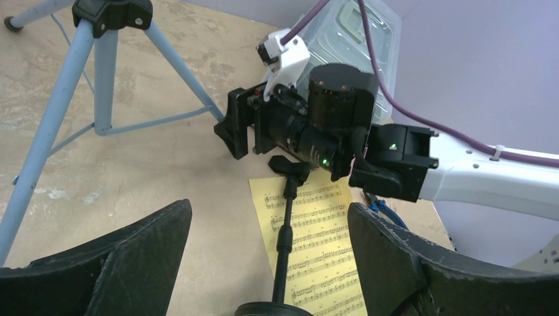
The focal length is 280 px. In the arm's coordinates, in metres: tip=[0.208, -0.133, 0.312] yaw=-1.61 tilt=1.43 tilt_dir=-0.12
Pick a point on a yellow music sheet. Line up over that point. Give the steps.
Yellow music sheet: at (323, 289)
Spot straight below the gripper: (165, 287)
Gap right in the picture ~ 0.255 m
Gap up in the picture ~ 0.015 m
Picture right, in the arm's axes = (cos(yaw), sin(yaw)) = (cos(-1.61), sin(-1.61)) = (-0.039, -0.999)
Picture up, in the arm's axes = (-sin(yaw), cos(yaw)) = (0.999, -0.039)
Move = gap right * picture right + gap up * picture up = 0.255 * (-0.039, -0.999) + 0.015 * (0.999, -0.039) = (0.005, -0.255) m
Target = tip + move = (0.208, -0.133) + (0.005, -0.255) = (0.213, -0.388) m
Length of the move = sqrt(0.005**2 + (-0.255)**2) = 0.255 m
Lined up already (within 0.02 m)? 0.255 >= 0.02, so no
